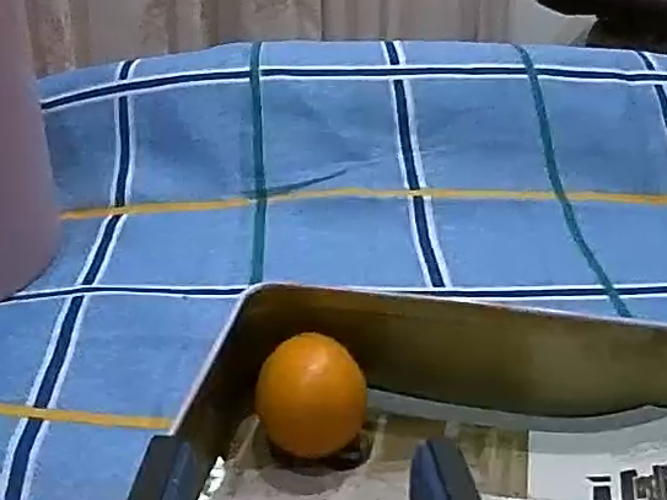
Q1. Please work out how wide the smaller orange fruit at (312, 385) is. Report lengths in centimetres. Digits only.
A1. 3

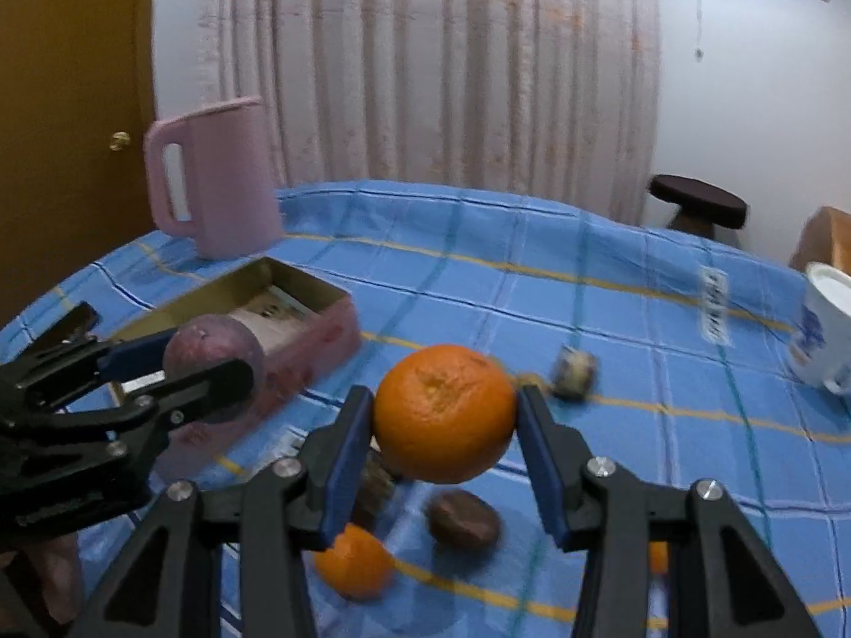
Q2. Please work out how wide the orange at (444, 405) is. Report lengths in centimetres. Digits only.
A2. 4

